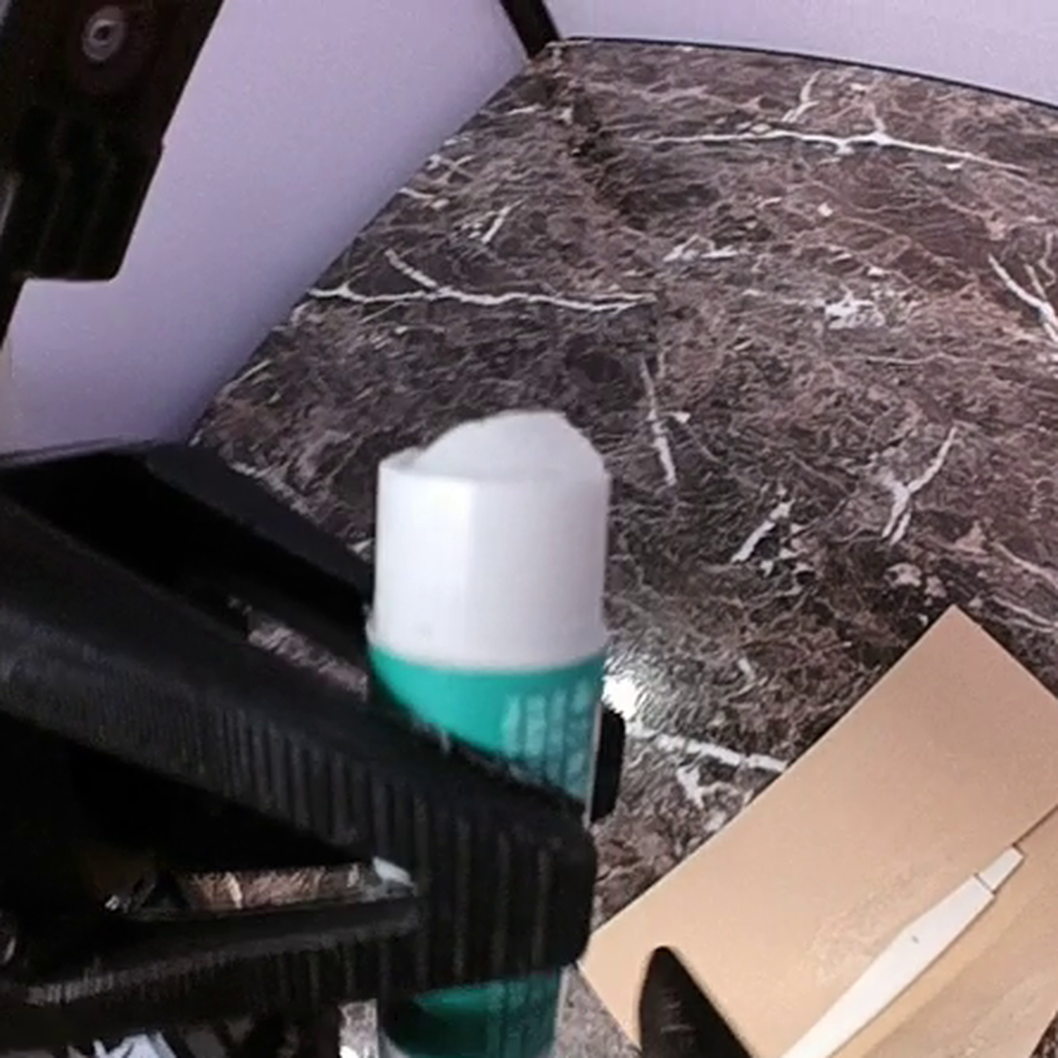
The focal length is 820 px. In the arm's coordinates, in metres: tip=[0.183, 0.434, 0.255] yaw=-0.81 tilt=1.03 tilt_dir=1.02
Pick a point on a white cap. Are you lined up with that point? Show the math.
White cap: at (495, 512)
Where the gripper would land if lowered straight down: (489, 985)
Gap right in the picture: about 0.021 m
Gap up in the picture: about 0.035 m
Picture right, in the arm's axes = (cos(yaw), sin(yaw)) = (cos(-0.81), sin(-0.81)) = (0.689, -0.724)
Picture up, in the arm's axes = (-sin(yaw), cos(yaw)) = (0.724, 0.689)
Move = gap right * picture right + gap up * picture up = 0.021 * (0.689, -0.724) + 0.035 * (0.724, 0.689) = (0.040, 0.009) m
New position = tip + move = (0.183, 0.434) + (0.040, 0.009) = (0.223, 0.443) m
Length of the move = sqrt(0.040^2 + 0.009^2) = 0.041 m
Lined up (within 0.02 m)? 0.041 >= 0.02, so no
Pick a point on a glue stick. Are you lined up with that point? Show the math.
Glue stick: at (490, 635)
Where the gripper would land if lowered straight down: (489, 985)
Gap right in the picture: about 0.018 m
Gap up in the picture: about 0.027 m
Picture right, in the arm's axes = (cos(yaw), sin(yaw)) = (cos(-0.81), sin(-0.81)) = (0.689, -0.724)
Picture up, in the arm's axes = (-sin(yaw), cos(yaw)) = (0.724, 0.689)
Move = gap right * picture right + gap up * picture up = 0.018 * (0.689, -0.724) + 0.027 * (0.724, 0.689) = (0.032, 0.006) m
New position = tip + move = (0.183, 0.434) + (0.032, 0.006) = (0.215, 0.440) m
Length of the move = sqrt(0.032^2 + 0.006^2) = 0.033 m
Lined up (within 0.02 m)? 0.033 >= 0.02, so no
